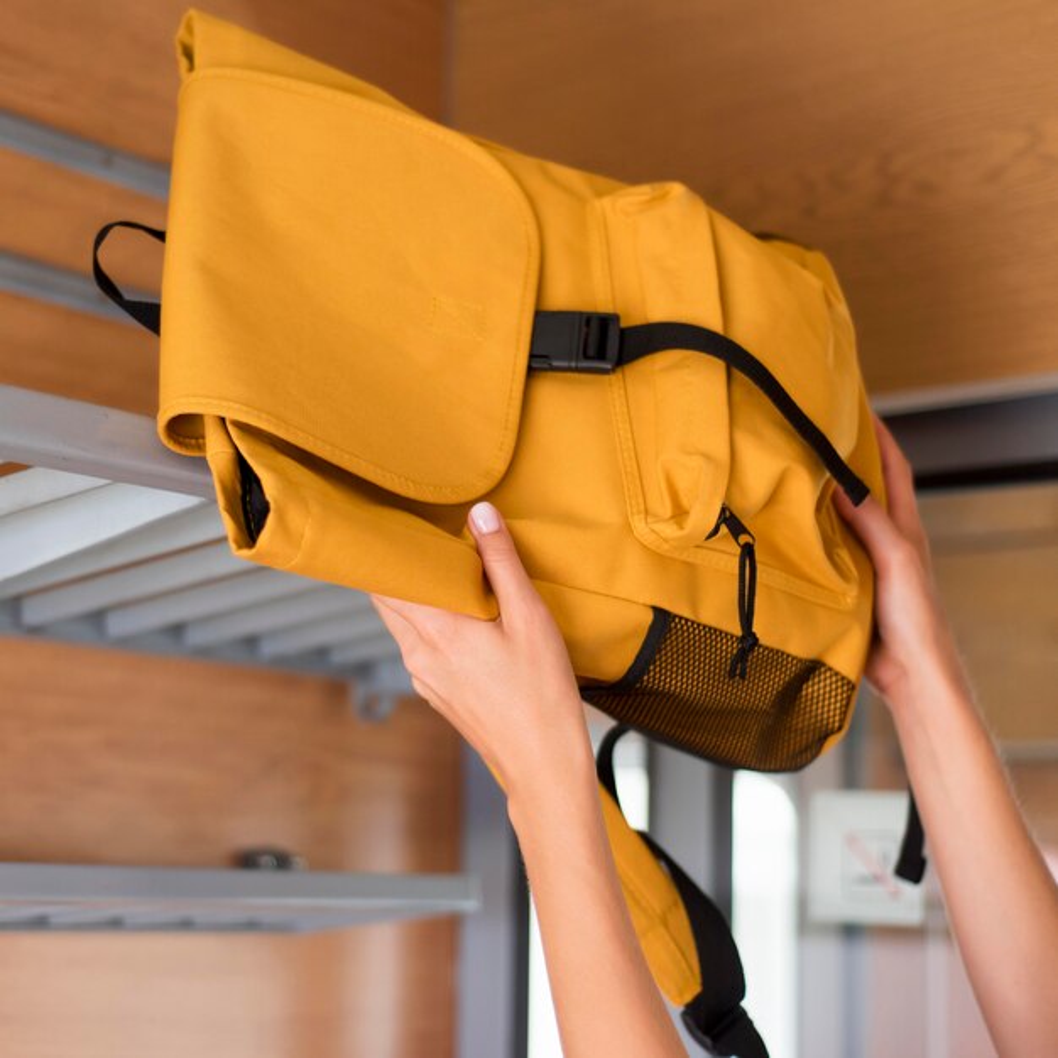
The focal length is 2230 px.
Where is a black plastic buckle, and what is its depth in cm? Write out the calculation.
Pixel: (575, 342)
Endpoints: (529, 345), (619, 340)
Apparent span = √((619 - 529)² + (345 - 340)²) = 90 px
True span ≈ 4.8 cm
Depth = focal length · true span / apparent span = 2230 · 4.8 / 90 = 118.9 cm
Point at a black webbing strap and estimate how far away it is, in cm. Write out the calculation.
Pixel: (658, 337)
Endpoints: (536, 313), (867, 489)
Apparent span = √((867 - 536)² + (489 - 313)²) = 375 px
True span ≈ 20.1 cm
Depth = focal length · true span / apparent span = 2230 · 20.1 / 375 = 119.5 cm
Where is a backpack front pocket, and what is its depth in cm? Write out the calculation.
Pixel: (675, 377)
Endpoints: (654, 185), (681, 556)
Apparent span = √((681 - 654)² + (556 - 185)²) = 372 px
True span ≈ 20.2 cm
Depth = focal length · true span / apparent span = 2230 · 20.2 / 372 = 121.1 cm
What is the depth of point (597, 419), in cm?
119.8
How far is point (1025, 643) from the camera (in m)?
1.574
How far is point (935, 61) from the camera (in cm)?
159.5
